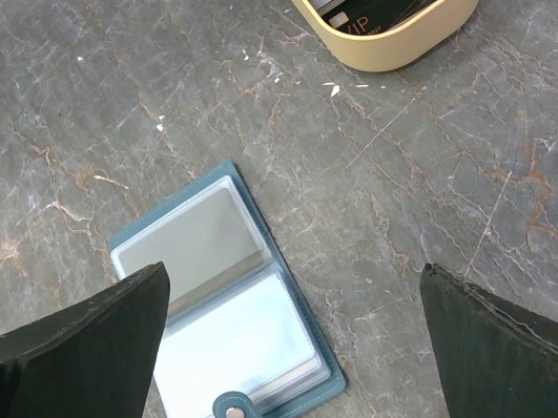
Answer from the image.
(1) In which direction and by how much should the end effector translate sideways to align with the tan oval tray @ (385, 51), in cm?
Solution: Probably 5 cm to the right.
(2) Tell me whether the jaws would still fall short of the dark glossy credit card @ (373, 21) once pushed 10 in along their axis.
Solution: nope
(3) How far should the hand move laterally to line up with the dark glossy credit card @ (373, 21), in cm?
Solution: Around 5 cm to the right.
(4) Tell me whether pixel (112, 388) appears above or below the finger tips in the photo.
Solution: Pixel (112, 388) appears below the finger tips in the photo.
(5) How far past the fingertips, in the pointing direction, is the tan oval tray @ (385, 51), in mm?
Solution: 151 mm along the approach axis.
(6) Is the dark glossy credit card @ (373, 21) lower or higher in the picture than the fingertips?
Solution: In the picture, the dark glossy credit card @ (373, 21) appears higher than the fingertips.
